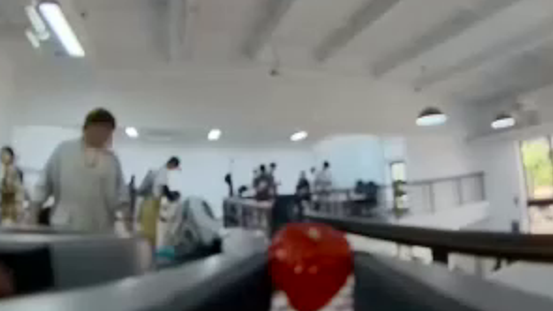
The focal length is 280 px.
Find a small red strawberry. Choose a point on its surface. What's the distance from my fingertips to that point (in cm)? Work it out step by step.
Where the fingertips would meet: at (291, 250), depth ≈ 10.7 cm
Small red strawberry: at (310, 266), depth ≈ 9.8 cm
Forward = object depth − fingertip depth = 9.8 − 10.7 = -0.9 cm
Right of the fingertips ≈ 0.8 cm
Down from the fingertips ≈ 0.3 cm
Distance = √(forward² + right² + down²) = √((-0.9)² + 0.8² + 0.3²) = 1.2 cm
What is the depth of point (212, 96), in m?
4.865
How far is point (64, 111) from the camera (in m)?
3.884
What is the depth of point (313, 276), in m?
0.097
